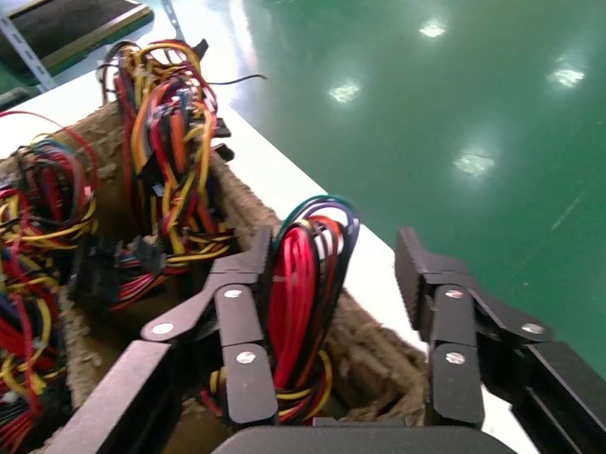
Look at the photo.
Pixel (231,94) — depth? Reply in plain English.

That's 1.81m.

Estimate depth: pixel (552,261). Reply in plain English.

The depth is 1.13m.

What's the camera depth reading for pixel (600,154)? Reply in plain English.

That's 1.32m.

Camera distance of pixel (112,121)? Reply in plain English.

Maybe 0.27m.

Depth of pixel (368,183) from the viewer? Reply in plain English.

1.39m or so.

